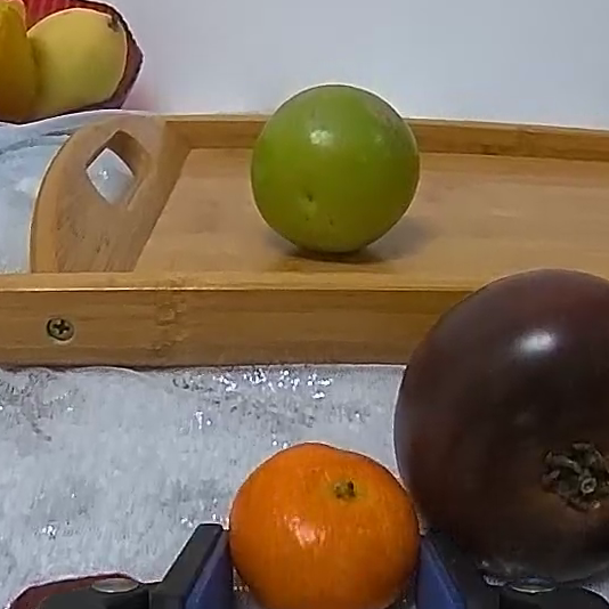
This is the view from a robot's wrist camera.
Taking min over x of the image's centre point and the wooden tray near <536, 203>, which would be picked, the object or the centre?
the centre

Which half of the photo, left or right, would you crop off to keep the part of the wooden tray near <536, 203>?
left

